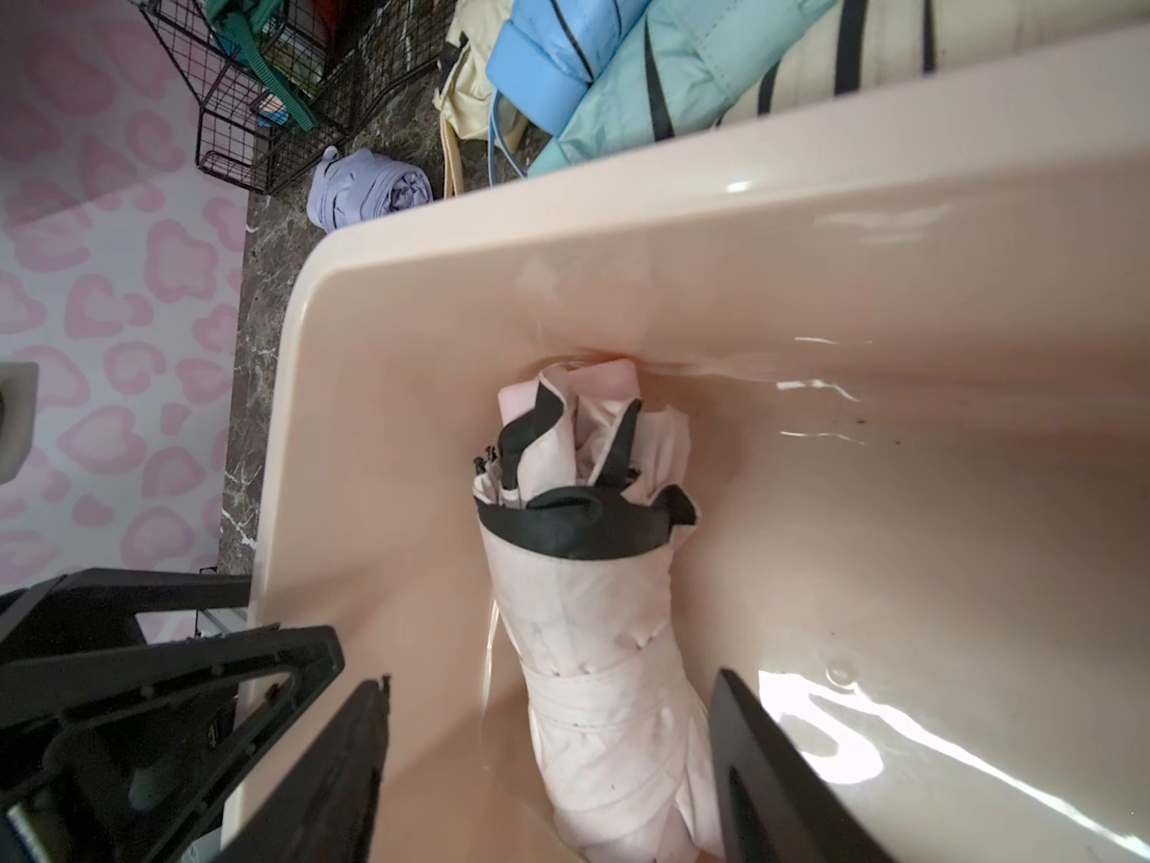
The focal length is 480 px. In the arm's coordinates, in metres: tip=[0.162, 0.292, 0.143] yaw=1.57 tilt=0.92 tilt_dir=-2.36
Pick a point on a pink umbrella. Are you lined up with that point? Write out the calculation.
Pink umbrella: pixel (584, 584)
Going straight down, the gripper lands at: (759, 611)
Error right in the picture ≈ -0.025 m
Error up in the picture ≈ 0.015 m
Picture right, in the arm's axes = (cos(yaw), sin(yaw)) = (cos(1.57), sin(1.57)) = (0.001, 1.000)
Picture up, in the arm's axes = (-sin(yaw), cos(yaw)) = (-1.000, 0.001)
Move = error right × picture right + error up × picture up = -0.025 × (0.001, 1.000) + 0.015 × (-1.000, 0.001) = (-0.015, -0.025) m
New position = tip + move = (0.162, 0.292) + (-0.015, -0.025) = (0.147, 0.267) m
Distance to move = √((-0.015)² + (-0.025)²) = 0.029 m
Lined up (within 0.02 m)? 0.029 ≥ 0.02, so no
